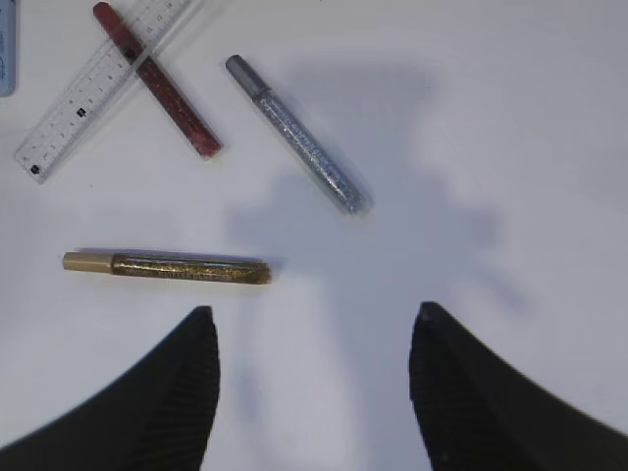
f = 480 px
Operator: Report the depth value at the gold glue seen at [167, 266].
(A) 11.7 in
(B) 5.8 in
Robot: A
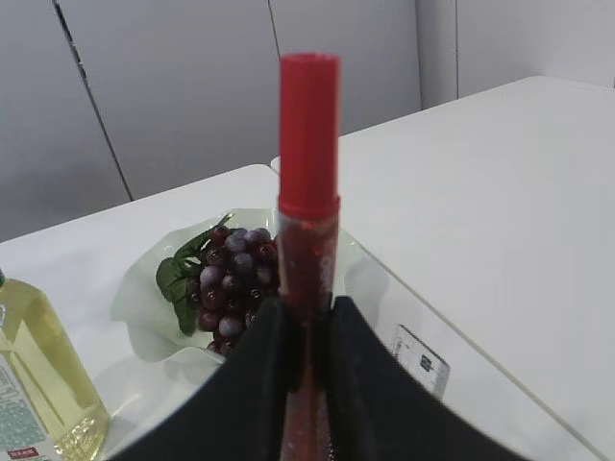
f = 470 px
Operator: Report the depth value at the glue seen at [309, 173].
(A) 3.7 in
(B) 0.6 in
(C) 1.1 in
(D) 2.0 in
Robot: A
